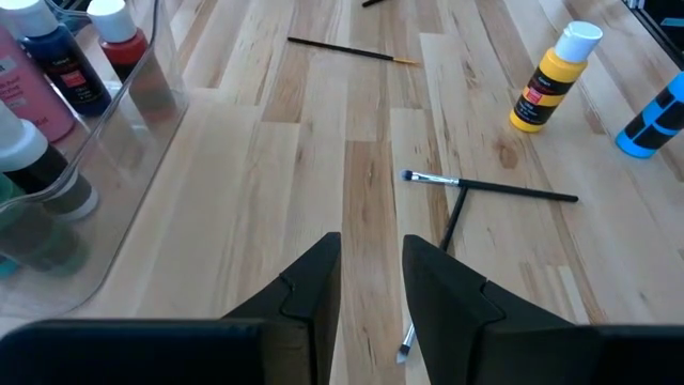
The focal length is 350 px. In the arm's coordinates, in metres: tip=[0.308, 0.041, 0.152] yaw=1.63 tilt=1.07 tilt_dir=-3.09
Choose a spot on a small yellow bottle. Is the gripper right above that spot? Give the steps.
Small yellow bottle: at (563, 63)
Where the gripper would land: (358, 374)
Offset right in the picture ≈ 0.173 m
Offset up in the picture ≈ 0.212 m
Picture right, in the arm's axes = (cos(yaw), sin(yaw)) = (cos(1.63), sin(1.63)) = (-0.059, 0.998)
Picture up, in the arm's axes = (-sin(yaw), cos(yaw)) = (-0.998, -0.059)
Move = offset right × picture right + offset up × picture up = 0.173 × (-0.059, 0.998) + 0.212 × (-0.998, -0.059) = (-0.222, 0.160) m
Target = tip + move = (0.308, 0.041) + (-0.222, 0.160) = (0.086, 0.201) m
Distance to move = √((-0.222)² + 0.160²) = 0.274 m
Lined up (within 0.02 m)? 0.274 ≥ 0.02, so no
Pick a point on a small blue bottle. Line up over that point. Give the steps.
Small blue bottle: at (48, 42)
Where the gripper would land: (358, 374)
Offset right in the picture ≈ -0.239 m
Offset up in the picture ≈ 0.208 m
Picture right, in the arm's axes = (cos(yaw), sin(yaw)) = (cos(1.63), sin(1.63)) = (-0.059, 0.998)
Picture up, in the arm's axes = (-sin(yaw), cos(yaw)) = (-0.998, -0.059)
Move = offset right × picture right + offset up × picture up = -0.239 × (-0.059, 0.998) + 0.208 × (-0.998, -0.059) = (-0.193, -0.251) m
Target = tip + move = (0.308, 0.041) + (-0.193, -0.251) = (0.115, -0.210) m
Distance to move = √((-0.193)² + (-0.251)²) = 0.317 m
Lined up already (within 0.02 m)? 0.317 ≥ 0.02, so no
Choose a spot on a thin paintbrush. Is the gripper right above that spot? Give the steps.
Thin paintbrush: at (319, 44)
Where the gripper would land: (358, 374)
Offset right in the picture ≈ -0.039 m
Offset up in the picture ≈ 0.346 m
Picture right, in the arm's axes = (cos(yaw), sin(yaw)) = (cos(1.63), sin(1.63)) = (-0.059, 0.998)
Picture up, in the arm's axes = (-sin(yaw), cos(yaw)) = (-0.998, -0.059)
Move = offset right × picture right + offset up × picture up = -0.039 × (-0.059, 0.998) + 0.346 × (-0.998, -0.059) = (-0.343, -0.059) m
Target = tip + move = (0.308, 0.041) + (-0.343, -0.059) = (-0.035, -0.018) m
Distance to move = √((-0.343)² + (-0.059)²) = 0.348 m
Lined up (within 0.02 m)? 0.348 ≥ 0.02, so no
